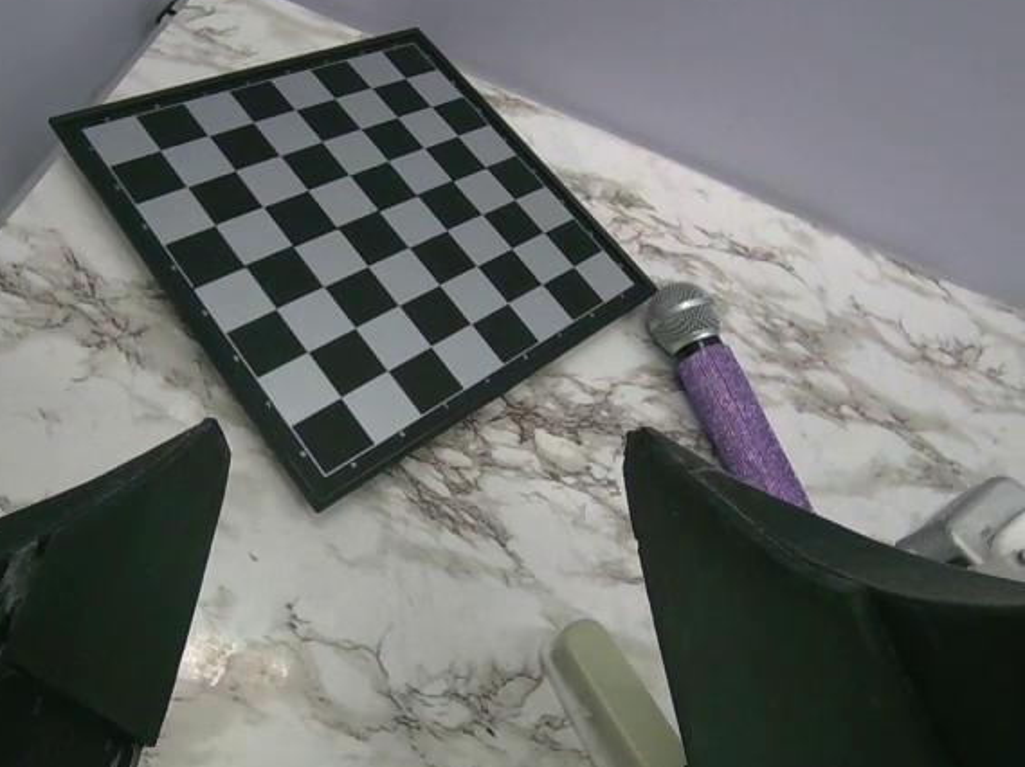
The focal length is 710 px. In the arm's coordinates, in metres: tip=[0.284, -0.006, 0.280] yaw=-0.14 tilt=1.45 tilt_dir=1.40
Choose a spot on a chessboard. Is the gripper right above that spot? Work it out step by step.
Chessboard: at (366, 249)
Spot straight below the gripper: (290, 657)
Gap right in the image ≈ 0.016 m
Gap up in the image ≈ 0.257 m
Image right, in the arm's axes = (cos(yaw), sin(yaw)) = (cos(-0.14), sin(-0.14)) = (0.990, -0.140)
Image up, in the arm's axes = (-sin(yaw), cos(yaw)) = (0.140, 0.990)
Move = gap right * image right + gap up * image up = 0.016 * (0.990, -0.140) + 0.257 * (0.140, 0.990) = (0.052, 0.252) m
Goal = tip + move = (0.284, -0.006) + (0.052, 0.252) = (0.336, 0.246) m
Distance to move = sqrt(0.052^2 + 0.252^2) = 0.257 m
Lined up (within 0.02 m)? 0.257 >= 0.02, so no
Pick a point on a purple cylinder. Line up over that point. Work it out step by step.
Purple cylinder: at (726, 406)
Spot straight below the gripper: (290, 657)
Gap right in the image ≈ 0.275 m
Gap up in the image ≈ 0.171 m
Image right, in the arm's axes = (cos(yaw), sin(yaw)) = (cos(-0.14), sin(-0.14)) = (0.990, -0.140)
Image up, in the arm's axes = (-sin(yaw), cos(yaw)) = (0.140, 0.990)
Move = gap right * image right + gap up * image up = 0.275 * (0.990, -0.140) + 0.171 * (0.140, 0.990) = (0.296, 0.131) m
Goal = tip + move = (0.284, -0.006) + (0.296, 0.131) = (0.580, 0.125) m
Distance to move = sqrt(0.296^2 + 0.131^2) = 0.324 m
Lined up to begin with (within 0.02 m)? 0.324 >= 0.02, so no
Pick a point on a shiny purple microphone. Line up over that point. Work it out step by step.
Shiny purple microphone: at (683, 312)
Spot straight below the gripper: (290, 657)
Gap right in the image ≈ 0.247 m
Gap up in the image ≈ 0.239 m
Image right, in the arm's axes = (cos(yaw), sin(yaw)) = (cos(-0.14), sin(-0.14)) = (0.990, -0.140)
Image up, in the arm's axes = (-sin(yaw), cos(yaw)) = (0.140, 0.990)
Move = gap right * image right + gap up * image up = 0.247 * (0.990, -0.140) + 0.239 * (0.140, 0.990) = (0.278, 0.202) m
Goal = tip + move = (0.284, -0.006) + (0.278, 0.202) = (0.562, 0.196) m
Distance to move = sqrt(0.278^2 + 0.202^2) = 0.344 m
Lined up to begin with (within 0.02 m)? 0.344 >= 0.02, so no
